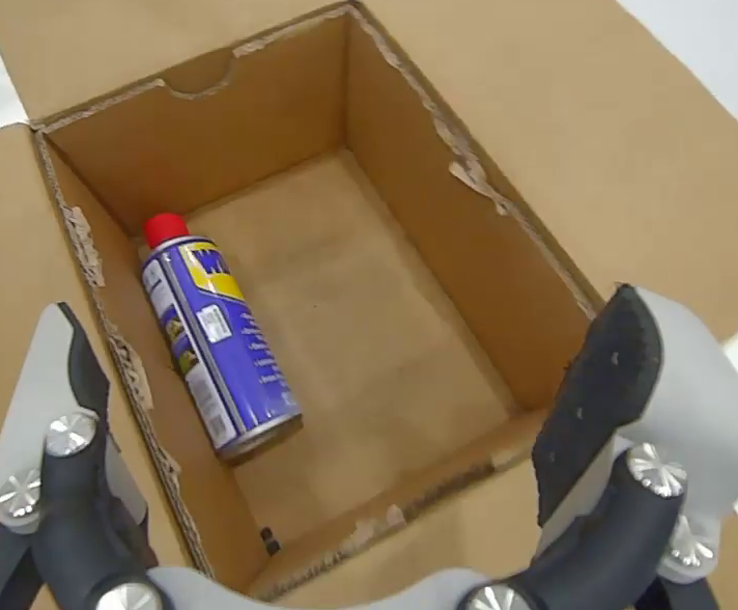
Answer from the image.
Q1. From the camera, how far is the open cardboard box at pixel <582, 96> (inches)?
A1. The camera is 11.2 inches from the open cardboard box at pixel <582, 96>.

Q2. From the camera, how far is the red cap at pixel <166, 229> (inches)?
A2. The camera is 14.8 inches from the red cap at pixel <166, 229>.

Q3. From the camera, how far is the spot at pixel <567, 570> (inches)?
A3. The camera is 2.7 inches from the spot at pixel <567, 570>.

